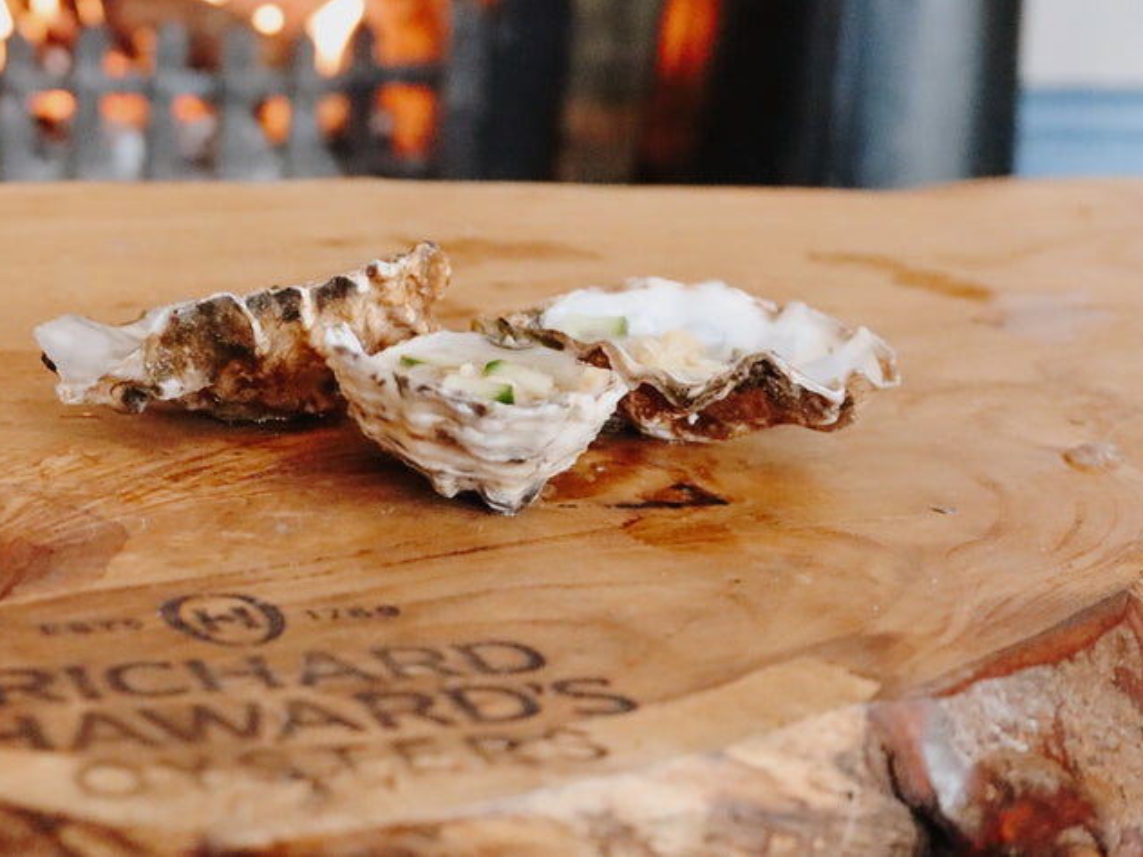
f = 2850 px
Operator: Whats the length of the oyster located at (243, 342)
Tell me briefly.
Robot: 0.112 metres.
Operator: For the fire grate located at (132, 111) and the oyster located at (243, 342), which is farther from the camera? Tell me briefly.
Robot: That would be the fire grate.
